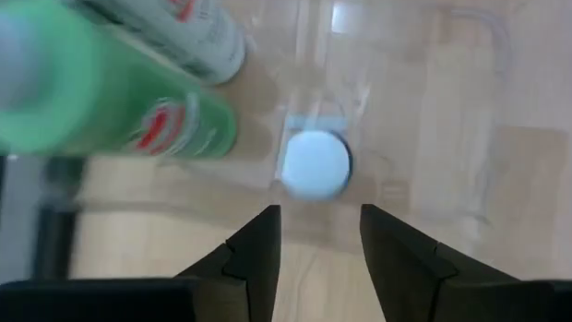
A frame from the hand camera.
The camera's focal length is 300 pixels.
### Between the larger white bottle at 192,35 and the tiny white-capped bottle at 315,166, which is at greater depth?
1. the larger white bottle 2. the tiny white-capped bottle
1.

### From this vantage point, how far off is point 489,260?
1. 5.7cm 2. 10.4cm 3. 19.0cm
3.

### From the viewpoint of this shot, is the larger green bottle at 114,114 under 3.9cm away?
1. No 2. Yes
1.

### camera to point 10,170 distance pls
1. 12.6cm 2. 41.8cm 3. 22.9cm
3.

### Which is closer: point 59,19, point 527,61?
1. point 527,61 2. point 59,19
2.

### I want to know how far point 384,256 is from the camera.
1. 2.1cm 2. 4.2cm 3. 16.8cm 4. 8.4cm
4.

### Q: distance between point 384,256 and the tiny white-capped bottle at 315,166?
1. 3.7cm 2. 1.2cm 3. 2.1cm
1.

### how far away is the larger white bottle at 192,35 from the larger green bottle at 114,114
1. 7.1cm 2. 14.6cm
1.

